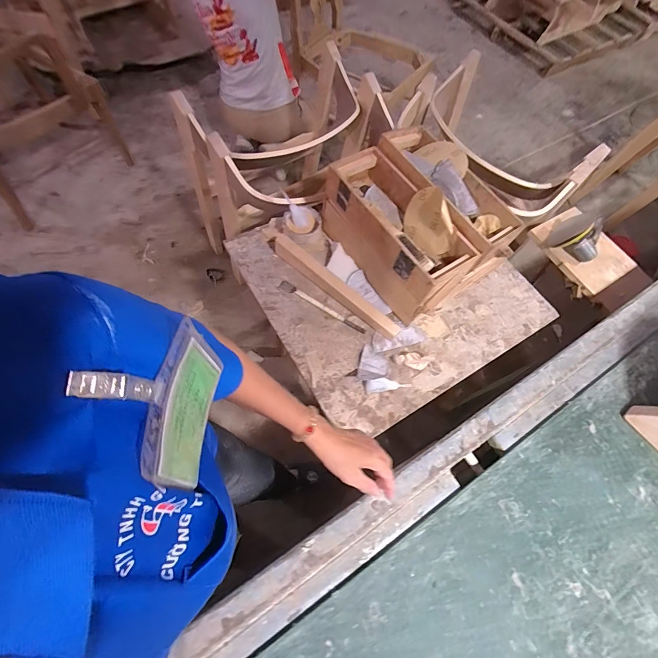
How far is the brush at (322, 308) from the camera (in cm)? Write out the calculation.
Edges: (280, 283), (366, 332)
Real size across the view ~ 20.9 cm
Size in pixels = sqrt((366 - 280)**2 + (332 - 283)**2) = 99 px
Focal length ~ 360 px
Distance = focal length * real size / size in pixels = 360 * 20.9 / 99 = 76.0 cm
